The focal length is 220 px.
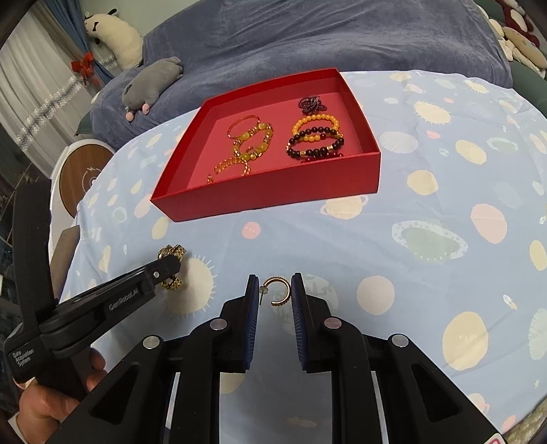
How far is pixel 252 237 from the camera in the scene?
21.2 centimetres

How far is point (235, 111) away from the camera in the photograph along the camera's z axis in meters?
0.371

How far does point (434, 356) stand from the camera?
104 mm

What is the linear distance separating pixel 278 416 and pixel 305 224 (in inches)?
6.56

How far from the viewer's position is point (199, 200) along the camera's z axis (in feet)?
0.720

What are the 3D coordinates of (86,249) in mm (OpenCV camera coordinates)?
(-353, 49, 302)

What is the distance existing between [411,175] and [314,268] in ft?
0.458

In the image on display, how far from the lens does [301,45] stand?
716 mm

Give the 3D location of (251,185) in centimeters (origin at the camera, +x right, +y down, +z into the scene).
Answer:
(-2.0, -3.3, 19.8)

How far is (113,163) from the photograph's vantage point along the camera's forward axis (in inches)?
20.45

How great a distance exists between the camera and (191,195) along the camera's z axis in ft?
0.697

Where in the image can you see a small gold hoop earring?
[277, 291]

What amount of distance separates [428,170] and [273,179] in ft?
0.542

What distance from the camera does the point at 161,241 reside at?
0.827ft

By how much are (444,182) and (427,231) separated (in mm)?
67

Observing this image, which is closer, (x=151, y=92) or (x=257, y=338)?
(x=257, y=338)

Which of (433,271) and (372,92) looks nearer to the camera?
(433,271)

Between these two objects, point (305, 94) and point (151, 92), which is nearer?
point (305, 94)
